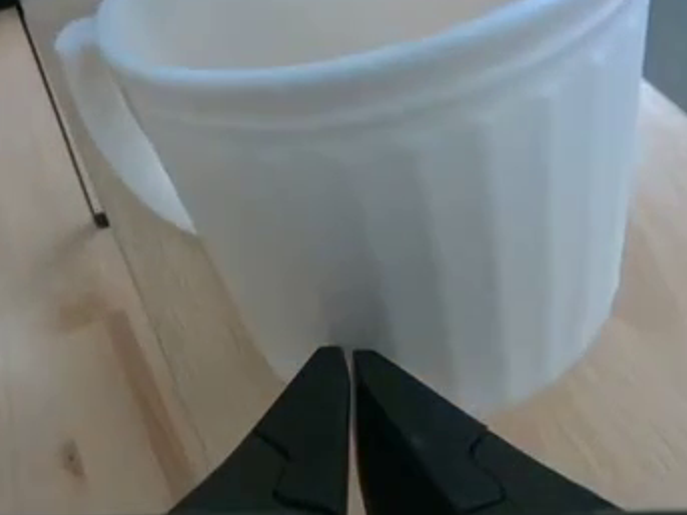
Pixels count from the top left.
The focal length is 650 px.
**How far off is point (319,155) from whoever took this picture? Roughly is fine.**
Looks like 10 cm.

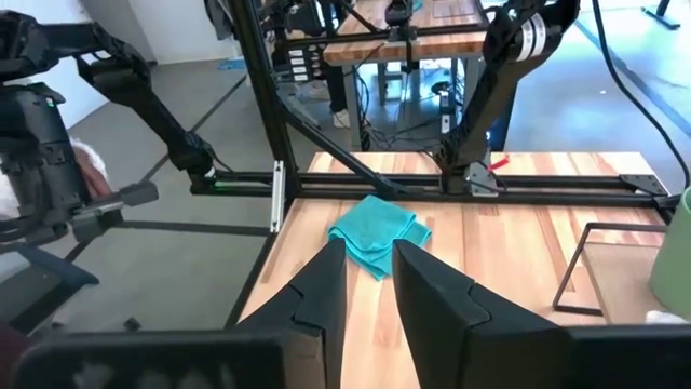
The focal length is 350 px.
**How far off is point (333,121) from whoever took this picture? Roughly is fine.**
Looks like 270 cm.

